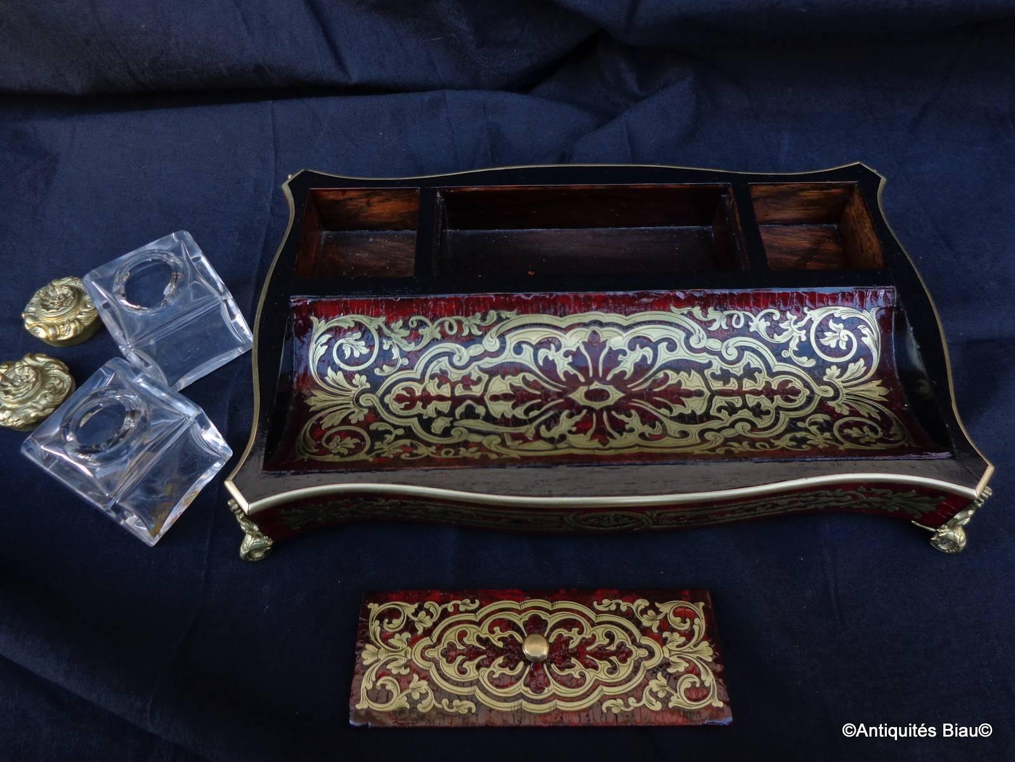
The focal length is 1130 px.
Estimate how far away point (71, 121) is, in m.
0.696
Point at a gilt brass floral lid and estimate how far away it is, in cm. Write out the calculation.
Position in the image: (61, 313)
Opposite edges: (21, 315), (96, 311)
Apparent size = sqrt((96 - 21)^2 + (315 - 311)^2) = 75 px
Physical size ≈ 4.0 cm
Distance from the camera = focal length * physical size / apparent size = 1130 * 4.0 / 75 = 60.3 cm
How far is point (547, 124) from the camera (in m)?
0.690
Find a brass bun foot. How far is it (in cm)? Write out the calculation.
Position in the image: (956, 528)
Opposite edges: (939, 550), (989, 487)
Apparent size = sqrt((989 - 939)^2 + (550 - 487)^2) = 80 px
Physical size ≈ 3.7 cm
Distance from the camera = focal length * physical size / apparent size = 1130 * 3.7 / 80 = 52.3 cm
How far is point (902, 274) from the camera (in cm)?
54.1
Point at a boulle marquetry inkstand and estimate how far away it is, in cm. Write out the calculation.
Position in the image: (598, 359)
Opposite edges: (257, 353), (945, 359)
Apparent size = sqrt((945 - 257)^2 + (359 - 353)^2) = 688 px
Physical size ≈ 32.9 cm
Distance from the camera = focal length * physical size / apparent size = 1130 * 32.9 / 688 = 54.0 cm
